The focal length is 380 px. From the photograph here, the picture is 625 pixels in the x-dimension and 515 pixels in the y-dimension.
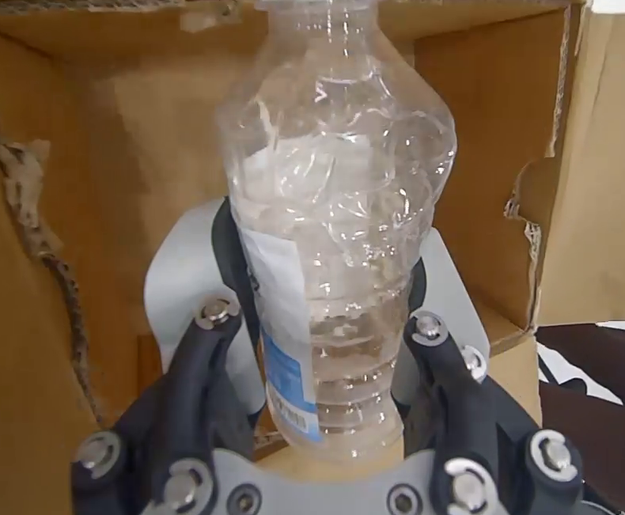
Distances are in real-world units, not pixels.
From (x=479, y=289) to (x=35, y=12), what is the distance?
0.34 m

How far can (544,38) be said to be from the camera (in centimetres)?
20.8

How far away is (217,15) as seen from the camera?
0.15 m

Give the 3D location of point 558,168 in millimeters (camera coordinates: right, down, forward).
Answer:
(159, -57, 232)

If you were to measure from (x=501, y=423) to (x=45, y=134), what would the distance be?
221mm

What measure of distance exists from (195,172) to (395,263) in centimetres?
24.3

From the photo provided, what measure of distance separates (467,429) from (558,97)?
0.23 m

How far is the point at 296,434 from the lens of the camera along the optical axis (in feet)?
0.46

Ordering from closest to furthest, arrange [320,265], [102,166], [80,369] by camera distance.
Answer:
[320,265], [80,369], [102,166]

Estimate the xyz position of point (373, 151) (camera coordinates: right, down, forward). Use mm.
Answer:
(14, -24, 83)

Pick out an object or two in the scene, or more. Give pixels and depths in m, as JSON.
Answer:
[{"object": "bottle", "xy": [331, 188], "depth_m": 0.086}, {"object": "bare box floor", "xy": [106, 146], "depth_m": 0.275}]

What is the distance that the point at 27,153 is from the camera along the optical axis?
0.14 metres

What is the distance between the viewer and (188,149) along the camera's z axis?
0.967 ft

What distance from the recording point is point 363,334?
111mm

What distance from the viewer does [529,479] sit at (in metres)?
0.07

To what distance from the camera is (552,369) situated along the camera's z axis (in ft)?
4.32

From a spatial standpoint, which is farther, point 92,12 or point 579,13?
point 579,13

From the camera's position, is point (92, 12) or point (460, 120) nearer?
point (92, 12)
